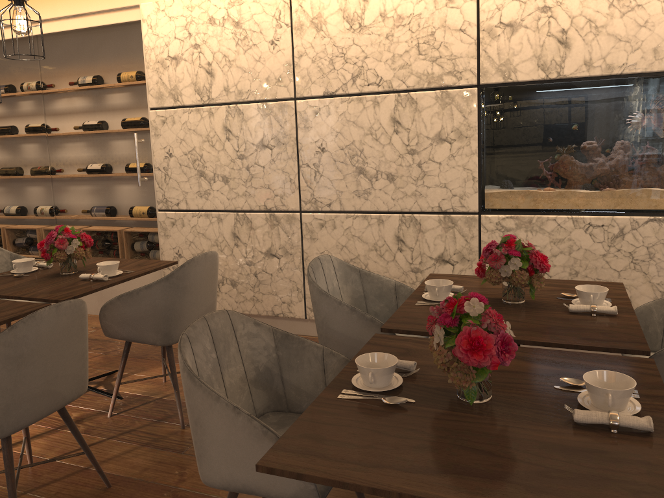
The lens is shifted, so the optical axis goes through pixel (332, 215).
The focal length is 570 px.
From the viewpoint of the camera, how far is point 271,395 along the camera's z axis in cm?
207

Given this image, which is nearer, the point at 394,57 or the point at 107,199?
the point at 394,57

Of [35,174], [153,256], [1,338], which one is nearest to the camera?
[1,338]

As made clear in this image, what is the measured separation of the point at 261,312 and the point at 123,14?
2.55 metres

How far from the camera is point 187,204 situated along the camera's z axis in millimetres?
4434

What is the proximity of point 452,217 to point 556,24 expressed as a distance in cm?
129

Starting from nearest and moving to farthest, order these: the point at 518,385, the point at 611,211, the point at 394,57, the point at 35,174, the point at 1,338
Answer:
the point at 518,385
the point at 1,338
the point at 611,211
the point at 394,57
the point at 35,174

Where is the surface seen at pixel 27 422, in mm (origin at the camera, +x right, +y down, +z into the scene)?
(-1109, 754, 2091)

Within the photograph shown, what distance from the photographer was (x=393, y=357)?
168 centimetres

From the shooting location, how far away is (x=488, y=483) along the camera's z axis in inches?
46.1

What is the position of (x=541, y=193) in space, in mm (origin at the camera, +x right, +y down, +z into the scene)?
(1272, -134, 3492)

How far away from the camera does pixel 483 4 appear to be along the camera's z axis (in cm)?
345

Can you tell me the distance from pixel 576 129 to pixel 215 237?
8.61 ft

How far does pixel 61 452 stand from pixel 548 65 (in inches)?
130

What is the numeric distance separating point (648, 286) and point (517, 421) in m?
2.36

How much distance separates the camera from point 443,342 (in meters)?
1.51

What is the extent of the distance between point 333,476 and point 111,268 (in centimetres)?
234

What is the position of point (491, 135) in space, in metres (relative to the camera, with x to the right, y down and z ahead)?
(0.99, -0.50, 3.55)

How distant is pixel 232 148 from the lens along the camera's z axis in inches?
166

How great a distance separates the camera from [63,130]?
15.9ft

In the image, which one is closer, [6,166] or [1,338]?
[1,338]

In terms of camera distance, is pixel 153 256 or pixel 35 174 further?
pixel 35 174

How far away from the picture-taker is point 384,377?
1614 mm
